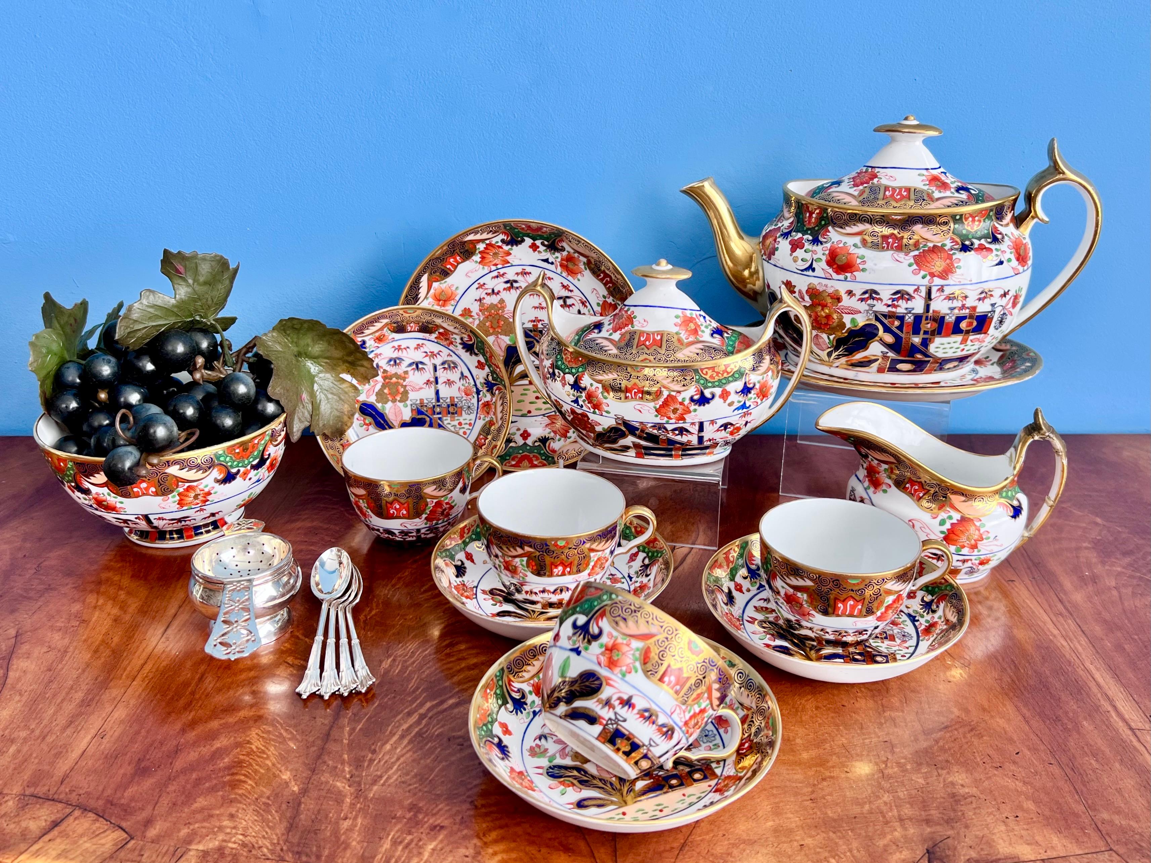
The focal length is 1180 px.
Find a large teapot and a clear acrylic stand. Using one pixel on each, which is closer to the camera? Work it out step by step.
Large teapot: pixel (900, 258), depth ≈ 68.4 cm
Clear acrylic stand: pixel (830, 451), depth ≈ 83.8 cm
Comparison: 68.4 < 83.8
Closer: large teapot
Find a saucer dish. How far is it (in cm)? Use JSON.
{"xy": [598, 787], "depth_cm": 54.2}
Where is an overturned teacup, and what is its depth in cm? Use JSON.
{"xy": [632, 685], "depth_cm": 52.2}
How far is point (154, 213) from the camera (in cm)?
83.0
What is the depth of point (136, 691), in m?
0.613
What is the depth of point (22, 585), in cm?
69.7
